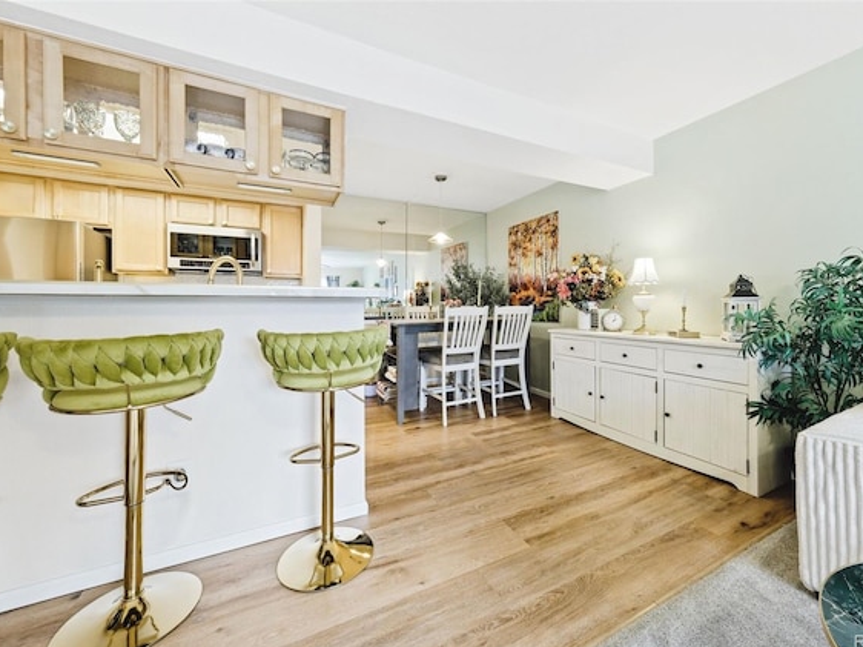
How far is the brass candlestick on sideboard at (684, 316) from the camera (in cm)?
271.9
